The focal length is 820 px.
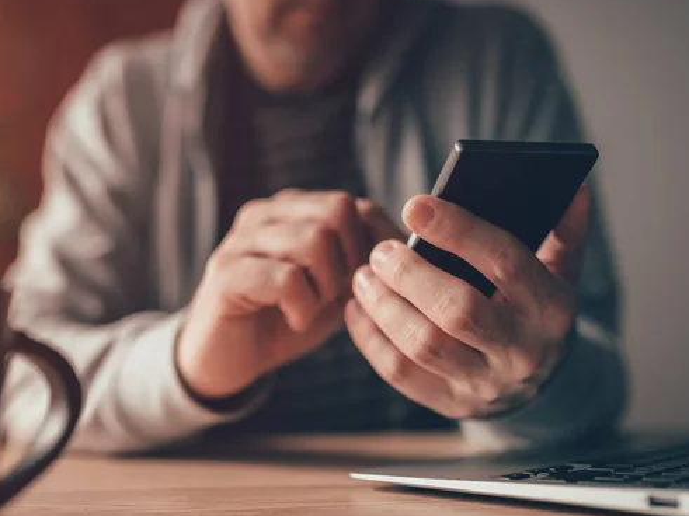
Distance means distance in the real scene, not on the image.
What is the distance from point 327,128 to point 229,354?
19.9 inches

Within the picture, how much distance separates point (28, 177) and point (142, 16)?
30cm

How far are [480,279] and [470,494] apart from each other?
15 centimetres

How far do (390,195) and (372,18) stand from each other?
10.1 inches

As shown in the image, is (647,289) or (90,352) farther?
(647,289)

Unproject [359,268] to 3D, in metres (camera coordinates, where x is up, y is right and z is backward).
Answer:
(-0.01, 0.01, -0.56)

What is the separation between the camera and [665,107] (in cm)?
115

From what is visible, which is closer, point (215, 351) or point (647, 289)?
point (215, 351)

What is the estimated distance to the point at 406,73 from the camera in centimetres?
106

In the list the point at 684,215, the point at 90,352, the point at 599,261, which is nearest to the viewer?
the point at 90,352

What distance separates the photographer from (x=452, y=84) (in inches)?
41.4

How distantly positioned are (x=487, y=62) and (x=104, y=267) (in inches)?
21.7

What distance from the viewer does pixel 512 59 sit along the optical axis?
108 centimetres

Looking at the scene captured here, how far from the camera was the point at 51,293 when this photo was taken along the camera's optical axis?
3.00 feet

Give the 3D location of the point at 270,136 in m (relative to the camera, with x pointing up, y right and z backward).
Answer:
(0.15, -0.09, -1.04)

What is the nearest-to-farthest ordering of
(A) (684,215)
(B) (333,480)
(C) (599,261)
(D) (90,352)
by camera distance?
(B) (333,480)
(D) (90,352)
(C) (599,261)
(A) (684,215)

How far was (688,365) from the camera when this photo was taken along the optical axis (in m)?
1.14

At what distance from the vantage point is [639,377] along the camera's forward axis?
3.81ft

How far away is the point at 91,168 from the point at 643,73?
2.53 feet

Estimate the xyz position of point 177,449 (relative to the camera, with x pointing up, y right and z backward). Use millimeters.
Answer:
(-157, -137, -672)

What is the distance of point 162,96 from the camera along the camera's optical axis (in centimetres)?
106

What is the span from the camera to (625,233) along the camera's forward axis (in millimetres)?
1161

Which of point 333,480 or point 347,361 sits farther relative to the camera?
point 347,361
